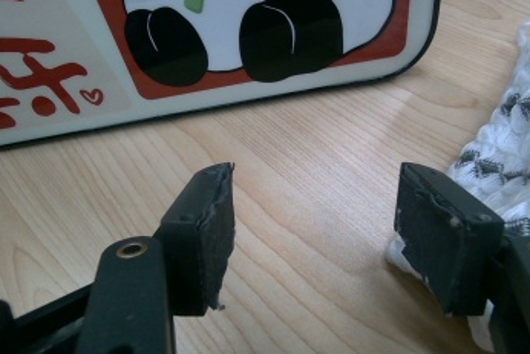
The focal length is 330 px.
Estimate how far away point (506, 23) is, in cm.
18.4
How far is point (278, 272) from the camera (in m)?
0.152
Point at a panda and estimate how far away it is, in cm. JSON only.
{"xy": [276, 31], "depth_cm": 15.7}
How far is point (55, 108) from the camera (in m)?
0.198
